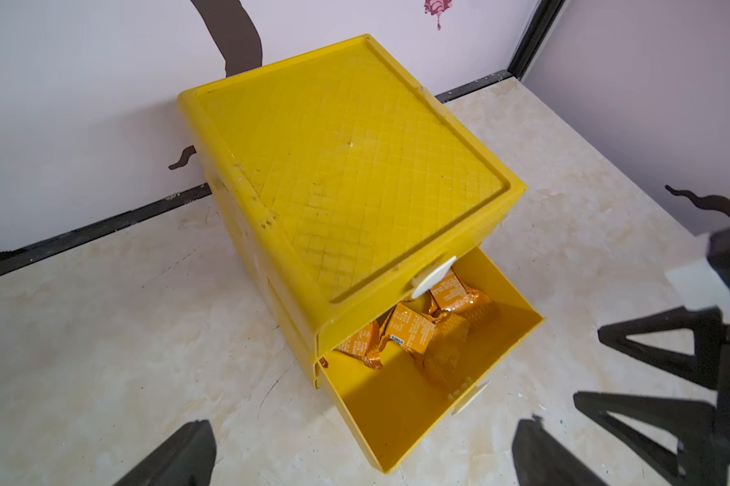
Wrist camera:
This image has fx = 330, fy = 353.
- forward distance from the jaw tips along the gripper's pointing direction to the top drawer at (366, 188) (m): 0.16
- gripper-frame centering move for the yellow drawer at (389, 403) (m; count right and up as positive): 0.03, -0.15
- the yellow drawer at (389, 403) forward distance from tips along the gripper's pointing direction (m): 0.14
